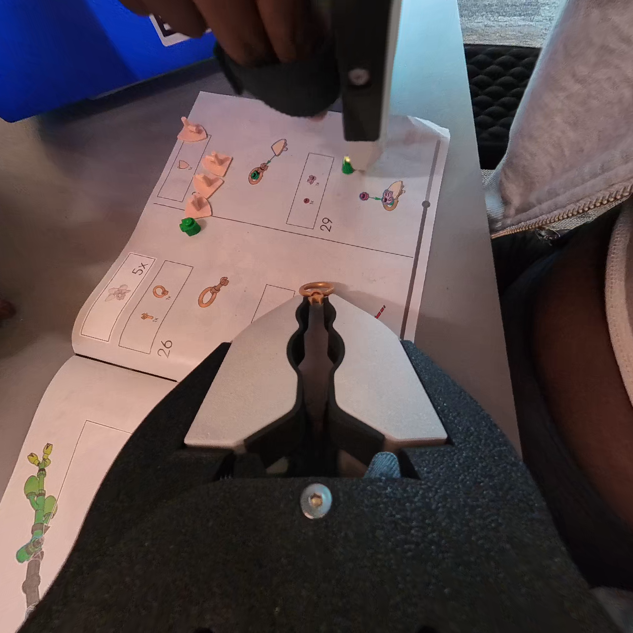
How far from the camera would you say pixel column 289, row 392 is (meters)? Approx. 0.076 m
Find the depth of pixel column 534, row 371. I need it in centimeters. Approx. 18.3 cm
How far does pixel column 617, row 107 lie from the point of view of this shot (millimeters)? Approx. 104 mm
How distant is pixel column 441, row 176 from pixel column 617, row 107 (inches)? Approx. 2.9 in
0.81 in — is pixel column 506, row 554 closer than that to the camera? No
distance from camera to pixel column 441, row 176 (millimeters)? Approx. 165 mm
